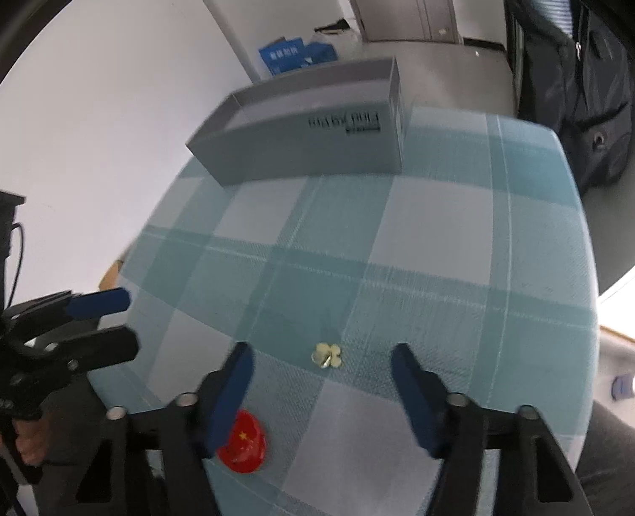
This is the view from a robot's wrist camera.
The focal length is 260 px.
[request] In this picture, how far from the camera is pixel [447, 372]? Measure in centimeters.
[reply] Around 10.8 cm.
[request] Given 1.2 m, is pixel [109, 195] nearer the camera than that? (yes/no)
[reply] Yes.
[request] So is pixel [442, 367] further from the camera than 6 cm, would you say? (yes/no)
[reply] Yes.
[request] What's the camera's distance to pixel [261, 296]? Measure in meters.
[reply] Around 0.169 m.
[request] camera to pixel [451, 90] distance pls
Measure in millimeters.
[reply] Around 947 mm.
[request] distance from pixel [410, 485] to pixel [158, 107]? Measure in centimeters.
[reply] Around 115.9 cm.
